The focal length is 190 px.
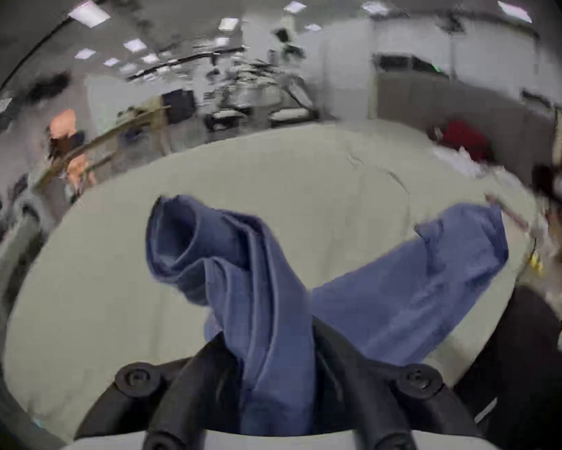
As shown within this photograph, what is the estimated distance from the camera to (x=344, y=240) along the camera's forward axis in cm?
30.4

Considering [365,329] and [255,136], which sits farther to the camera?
[255,136]

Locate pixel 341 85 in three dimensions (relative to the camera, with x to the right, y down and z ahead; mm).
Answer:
(962, -2168, 2403)

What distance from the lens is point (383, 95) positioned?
0.918 m

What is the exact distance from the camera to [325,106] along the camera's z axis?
2.944 m

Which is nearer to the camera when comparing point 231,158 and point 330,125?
point 231,158

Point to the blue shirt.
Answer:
(395, 291)

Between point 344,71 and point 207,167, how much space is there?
2.878m

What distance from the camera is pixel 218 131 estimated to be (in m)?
3.293

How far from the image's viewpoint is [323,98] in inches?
112.93

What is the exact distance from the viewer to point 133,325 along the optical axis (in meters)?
0.216

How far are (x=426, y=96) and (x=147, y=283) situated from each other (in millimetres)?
1287

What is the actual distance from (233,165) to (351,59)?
281.1 cm

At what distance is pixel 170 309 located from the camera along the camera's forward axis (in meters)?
0.239

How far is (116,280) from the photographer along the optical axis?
0.291 m

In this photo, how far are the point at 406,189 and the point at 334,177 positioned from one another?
0.612 feet

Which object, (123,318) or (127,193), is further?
(127,193)

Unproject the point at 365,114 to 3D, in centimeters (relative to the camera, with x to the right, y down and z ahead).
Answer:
(125.1, -160.9, 235.4)
